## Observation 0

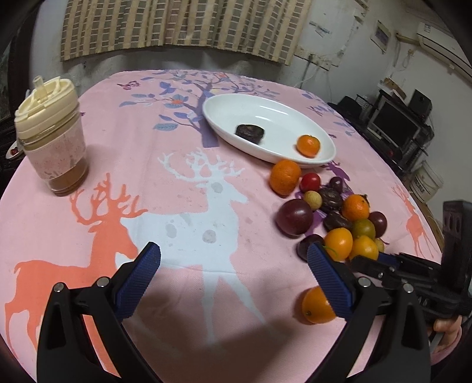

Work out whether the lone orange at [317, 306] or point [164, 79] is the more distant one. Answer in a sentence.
As for the lone orange at [317, 306] and point [164, 79], the farther away is point [164, 79].
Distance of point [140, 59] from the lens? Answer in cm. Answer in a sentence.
The distance from the camera to point [140, 59] is 74.2 cm.
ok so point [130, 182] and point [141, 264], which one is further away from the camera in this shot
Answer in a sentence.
Of point [130, 182] and point [141, 264], the more distant from the viewpoint is point [130, 182].
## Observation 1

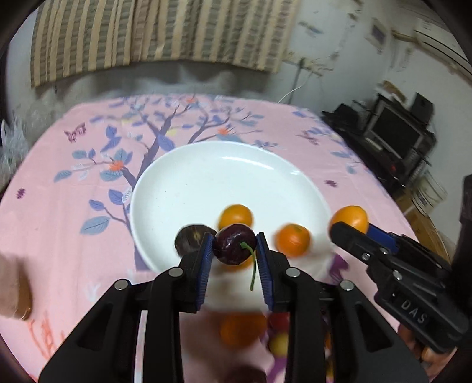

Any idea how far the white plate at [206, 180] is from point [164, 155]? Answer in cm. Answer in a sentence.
The Euclidean distance from the white plate at [206, 180] to point [164, 155] measures 7.1 cm.
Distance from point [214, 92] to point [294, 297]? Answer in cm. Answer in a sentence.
Between point [294, 297] and point [214, 92], the distance is 106.8 cm.
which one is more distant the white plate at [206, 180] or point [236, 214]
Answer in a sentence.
In this photo, of the white plate at [206, 180] and point [236, 214], the more distant one is the white plate at [206, 180].
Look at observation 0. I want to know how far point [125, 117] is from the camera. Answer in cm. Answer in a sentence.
Looking through the camera, point [125, 117] is about 26.4 cm away.
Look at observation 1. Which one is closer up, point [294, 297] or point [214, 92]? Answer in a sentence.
Of point [294, 297] and point [214, 92], the camera is closer to point [294, 297].
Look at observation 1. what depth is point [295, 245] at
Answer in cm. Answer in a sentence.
The distance between the camera and point [295, 245] comes out to 18.5 cm.
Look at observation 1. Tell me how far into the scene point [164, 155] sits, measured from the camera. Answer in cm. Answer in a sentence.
The camera is separated from point [164, 155] by 24.2 cm.
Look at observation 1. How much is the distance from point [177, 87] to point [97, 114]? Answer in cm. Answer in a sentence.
Going straight from point [177, 87] to point [97, 114] covers 62.6 cm.
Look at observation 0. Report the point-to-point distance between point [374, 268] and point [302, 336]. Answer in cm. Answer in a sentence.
The distance from point [374, 268] to point [302, 336] is 9.5 cm.
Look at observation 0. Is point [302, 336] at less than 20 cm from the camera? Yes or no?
Yes.
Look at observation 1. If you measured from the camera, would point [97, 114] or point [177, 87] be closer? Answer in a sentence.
Checking point [97, 114] against point [177, 87], the one with less depth is point [97, 114].
